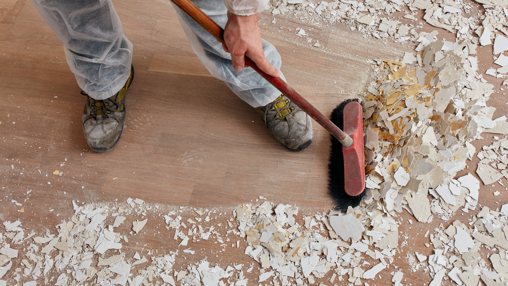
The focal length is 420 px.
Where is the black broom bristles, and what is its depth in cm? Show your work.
Location: (339, 166)
Endpoints: (337, 106), (341, 209)
Size in pixels = sqrt((341 - 337)^2 + (209 - 106)^2) = 103 px
Real size ≈ 30.5 cm
Depth = focal length * real size / size in pixels = 420 * 30.5 / 103 = 124.4 cm
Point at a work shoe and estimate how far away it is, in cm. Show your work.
Location: (104, 119)
Endpoints: (92, 149), (131, 65)
Size in pixels = sqrt((131 - 92)^2 + (149 - 65)^2) = 93 px
Real size ≈ 29.4 cm
Depth = focal length * real size / size in pixels = 420 * 29.4 / 93 = 132.8 cm
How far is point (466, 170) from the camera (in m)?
1.243
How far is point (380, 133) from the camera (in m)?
1.242
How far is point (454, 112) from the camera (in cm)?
128.4
